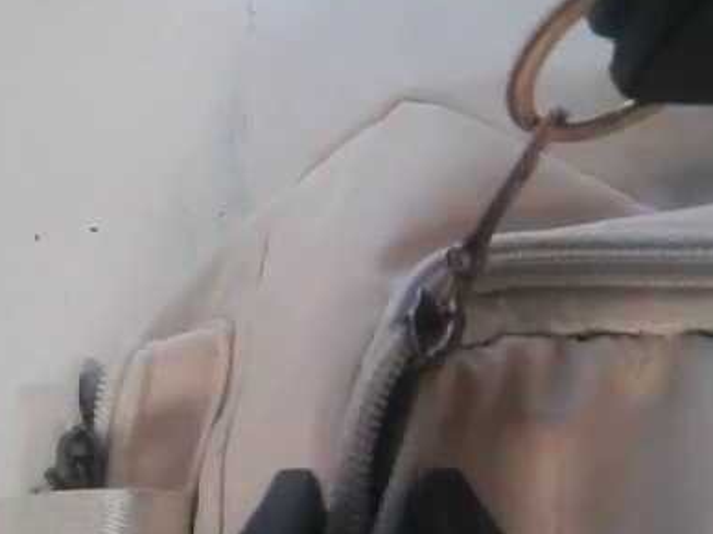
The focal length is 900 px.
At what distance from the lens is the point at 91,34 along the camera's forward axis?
1.182ft

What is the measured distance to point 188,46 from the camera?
344 mm

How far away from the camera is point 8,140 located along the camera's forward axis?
351 millimetres

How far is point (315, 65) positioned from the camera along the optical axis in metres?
0.325

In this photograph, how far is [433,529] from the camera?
0.099m

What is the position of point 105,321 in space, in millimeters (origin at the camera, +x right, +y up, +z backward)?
(-85, -19, -309)

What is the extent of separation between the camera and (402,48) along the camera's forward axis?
31.8 cm

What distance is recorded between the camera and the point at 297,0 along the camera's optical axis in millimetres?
339

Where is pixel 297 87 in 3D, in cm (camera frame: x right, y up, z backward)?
(-2.1, 6.3, -32.3)

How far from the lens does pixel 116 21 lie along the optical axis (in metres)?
0.359

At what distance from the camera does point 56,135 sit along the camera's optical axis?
0.344 m

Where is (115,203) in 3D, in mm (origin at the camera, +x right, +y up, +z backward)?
(-86, 23, -325)
